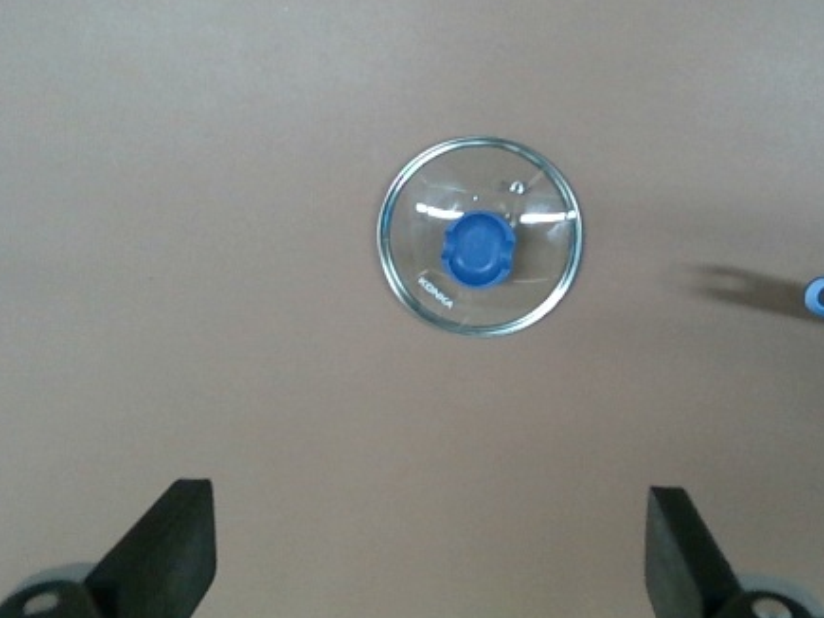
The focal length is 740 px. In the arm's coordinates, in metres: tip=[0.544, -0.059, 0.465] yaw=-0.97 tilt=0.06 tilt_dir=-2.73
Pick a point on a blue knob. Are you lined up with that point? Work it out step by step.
Blue knob: at (478, 251)
Spot straight below the gripper: (470, 254)
Gap right in the picture ≈ 0.006 m
Gap up in the picture ≈ 0.003 m
Picture right, in the arm's axes = (cos(yaw), sin(yaw)) = (cos(-0.97), sin(-0.97)) = (0.565, -0.825)
Picture up, in the arm's axes = (-sin(yaw), cos(yaw)) = (0.825, 0.565)
Move = gap right × picture right + gap up × picture up = 0.006 × (0.565, -0.825) + 0.003 × (0.825, 0.565) = (0.006, -0.003) m
Target = tip + move = (0.544, -0.059) + (0.006, -0.003) = (0.550, -0.062) m
Length of the move = √(0.006² + (-0.003)²) = 0.007 m
Lined up (within 0.02 m)? 0.007 < 0.02, so yes
